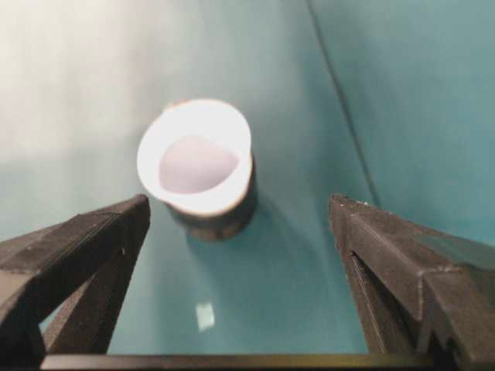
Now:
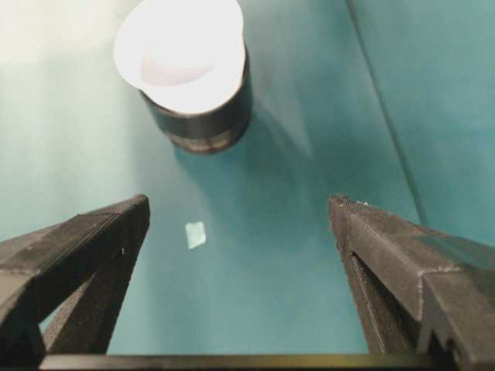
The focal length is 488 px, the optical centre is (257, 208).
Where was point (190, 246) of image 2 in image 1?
[200, 329]
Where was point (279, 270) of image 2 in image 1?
[281, 349]
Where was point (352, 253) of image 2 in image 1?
on the gripper
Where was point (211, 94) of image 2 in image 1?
[221, 197]
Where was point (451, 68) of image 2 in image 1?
[435, 161]
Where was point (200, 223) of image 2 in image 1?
[209, 306]
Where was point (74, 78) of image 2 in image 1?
[96, 167]
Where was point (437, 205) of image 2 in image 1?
hidden
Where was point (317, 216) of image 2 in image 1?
[315, 298]
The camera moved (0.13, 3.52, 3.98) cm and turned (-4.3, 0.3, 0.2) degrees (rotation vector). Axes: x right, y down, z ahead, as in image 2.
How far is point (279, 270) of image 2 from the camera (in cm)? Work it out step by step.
Match in image 1: (281, 349)
Lens distortion: small
Without the rotation = (281, 349) rotated by (4.3, -0.3, -0.2) degrees = (278, 310)
Disparity in y = 310 - 270 = 40 px
Pixels from centre = 310 - 208 = 102 px
Depth = (focal length * move down - pixels from centre * move ahead) / disparity = (488 * 3.52 - 102 * 3.98) / 40 = (1717.76 - 405.96) / 40 = 1311.8 / 40 = 32.8 cm
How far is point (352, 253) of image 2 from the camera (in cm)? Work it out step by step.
Match in image 1: it moves with the camera, so can't triangulate
Depth by eye ~ 10.9 cm
